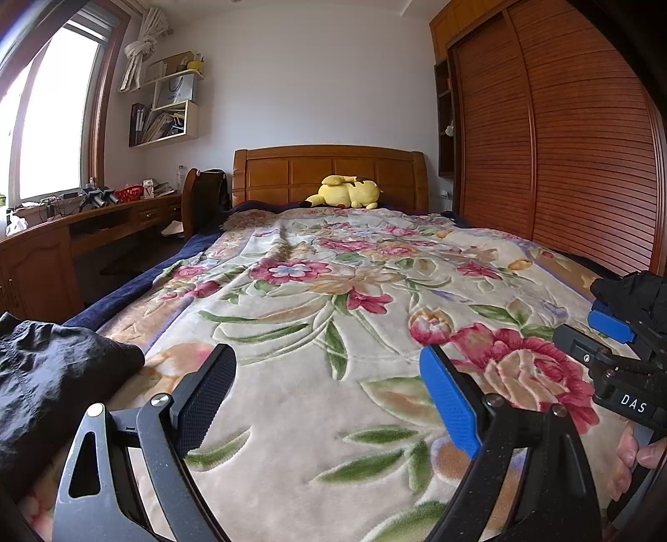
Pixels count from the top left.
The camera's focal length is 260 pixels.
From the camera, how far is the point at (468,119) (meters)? 1.182 meters or so.
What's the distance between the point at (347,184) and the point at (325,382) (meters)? Somewhere around 1.408 meters.
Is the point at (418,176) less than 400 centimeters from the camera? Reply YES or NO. YES
